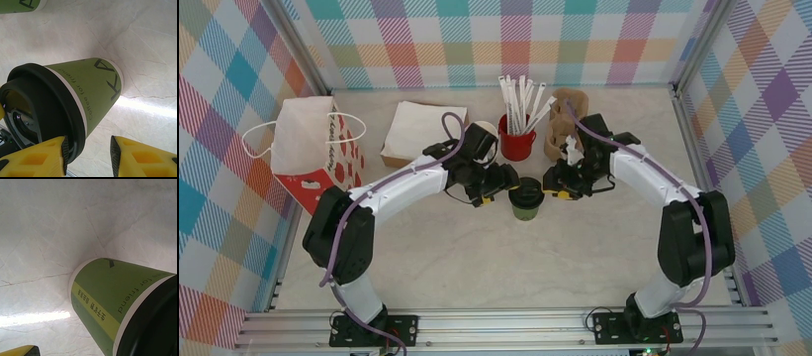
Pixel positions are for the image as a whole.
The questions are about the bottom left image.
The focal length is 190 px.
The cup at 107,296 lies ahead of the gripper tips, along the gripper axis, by 4 cm.
